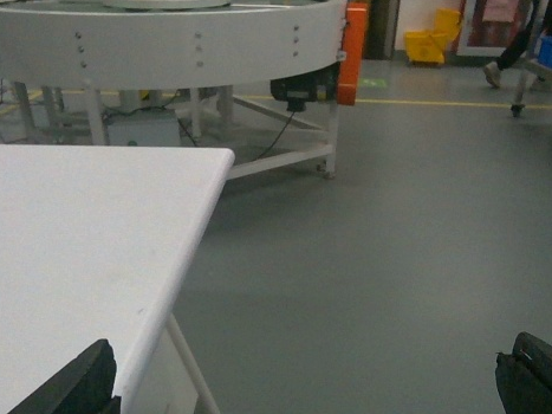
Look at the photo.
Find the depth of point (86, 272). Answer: 17 inches
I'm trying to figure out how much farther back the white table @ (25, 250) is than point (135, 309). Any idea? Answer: 3 inches
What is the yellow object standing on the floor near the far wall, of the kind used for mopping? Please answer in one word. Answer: Bucket
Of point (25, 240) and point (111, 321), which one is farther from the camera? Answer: point (25, 240)
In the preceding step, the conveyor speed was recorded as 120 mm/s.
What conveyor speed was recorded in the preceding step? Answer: The recorded conveyor speed was 120 mm/s.
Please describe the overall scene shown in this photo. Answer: The photo shows an indoor work area, with a plain white surface in the left foreground and a large curved machine on a metal frame behind it. A grey floor marked with a yellow line extends into the background, where yellow cleaning equipment and part of a person's leg are visible. Dark gripper tips appear at the lower edges of the view.
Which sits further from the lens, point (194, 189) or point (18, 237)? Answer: point (194, 189)
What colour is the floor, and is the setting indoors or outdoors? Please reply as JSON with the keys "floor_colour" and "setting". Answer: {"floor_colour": "grey", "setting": "indoors"}
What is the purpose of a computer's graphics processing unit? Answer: A graphics processing unit performs many calculations in parallel, chiefly to render images and video.
